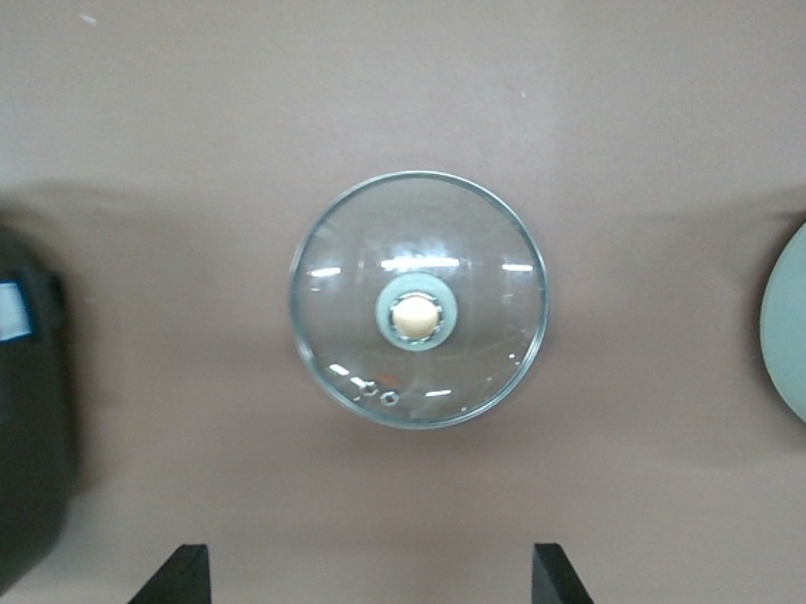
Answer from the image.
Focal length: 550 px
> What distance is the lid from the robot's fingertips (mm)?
338
